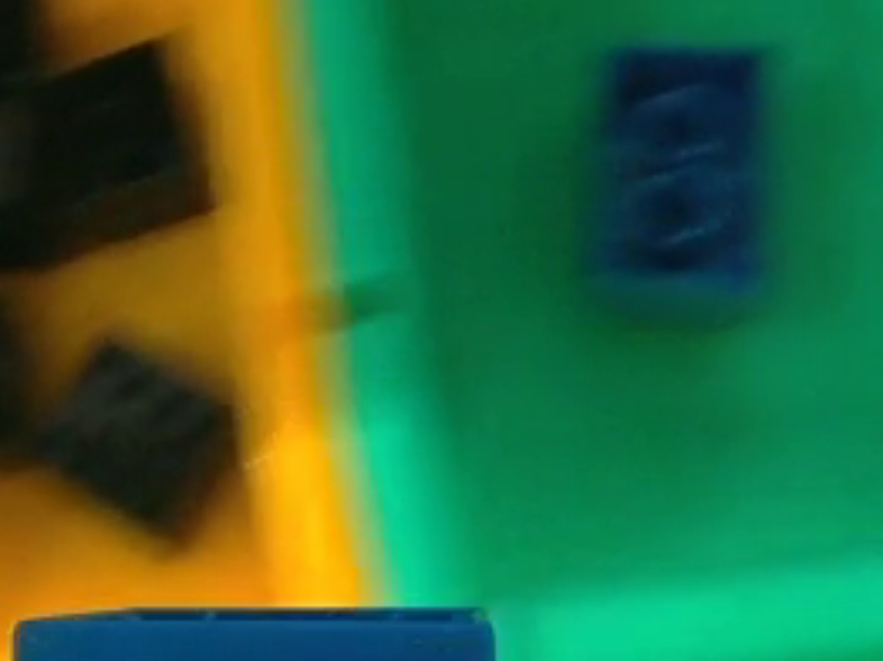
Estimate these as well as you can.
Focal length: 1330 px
<question>Would the small black studded plastic brick seen at (x=139, y=433) go between two walls 6 cm apart?</question>
<answer>Yep.</answer>
<question>What's the range from the camera to the small black studded plastic brick seen at (x=139, y=433)?</question>
<answer>Approximately 24.2 cm.</answer>
